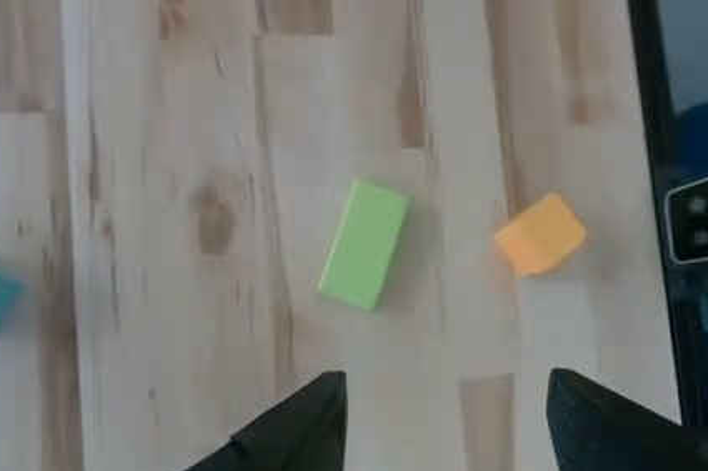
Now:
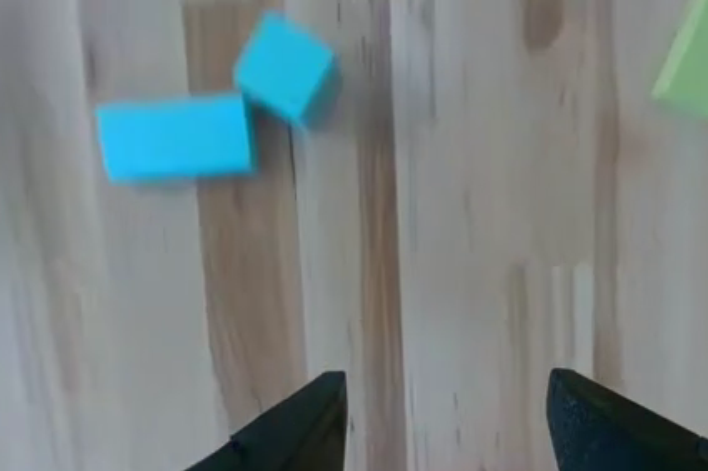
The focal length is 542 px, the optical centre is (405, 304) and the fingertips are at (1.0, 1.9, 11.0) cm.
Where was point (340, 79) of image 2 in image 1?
[17, 290]
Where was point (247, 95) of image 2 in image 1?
out of view
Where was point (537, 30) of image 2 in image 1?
[210, 238]
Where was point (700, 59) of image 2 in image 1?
[347, 261]
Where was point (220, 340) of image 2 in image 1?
out of view
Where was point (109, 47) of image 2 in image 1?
out of view
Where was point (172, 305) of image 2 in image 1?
out of view
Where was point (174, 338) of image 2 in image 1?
out of view
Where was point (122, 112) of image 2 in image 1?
out of view
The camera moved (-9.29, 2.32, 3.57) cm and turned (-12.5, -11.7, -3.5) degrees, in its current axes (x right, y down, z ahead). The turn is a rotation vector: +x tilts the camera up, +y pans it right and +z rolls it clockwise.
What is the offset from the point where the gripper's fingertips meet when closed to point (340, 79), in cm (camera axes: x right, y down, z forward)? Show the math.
Match in image 1: (17, 290)
Lens distortion: small
Without the rotation = (17, 290) rotated by (12.5, 11.7, 3.5) degrees = (161, 158)
Shift in x = 161 − 340 = -179 px
Pixels from centre = 161 − 405 = -244 px
Depth = (focal length × move right − pixels from centre × move ahead) / shift = (542 × (-9.29) − (-244) × 3.57) / (-179) = (-5035.18 − (-871.08)) / (-179) = -4164.1 / (-179) = 23.3 cm
Right of the camera = (x − centre x) × depth / focal length = (340 − 405) × 23.3 / 542 = -2.8 cm
Down from the camera = (y − centre y) × depth / focal length = (79 − 304) × 23.3 / 542 = -9.7 cm
Offset = (right, down, depth) − fingertips = (-2.8, -9.7, 23.3) − (1.0, 1.9, 11.0) = (-3.8, -11.6, 12.3) cm
Would closing now pinch that exact spot? no
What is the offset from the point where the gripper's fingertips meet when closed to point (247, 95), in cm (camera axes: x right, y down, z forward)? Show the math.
Match in image 1: out of view, so can't triangulate
Depth ≈ 22.1 cm
Right of the camera = (x − centre x) × depth / focal length = (247 − 405) × 22.1 / 542 = -6.4 cm
Down from the camera = (y − centre y) × depth / focal length = (95 − 304) × 22.1 / 542 = -8.5 cm
Offset = (right, down, depth) − fingertips = (-6.4, -8.5, 22.1) − (1.0, 1.9, 11.0) = (-7.4, -10.4, 11.1) cm
Would closing now pinch that exact spot? no
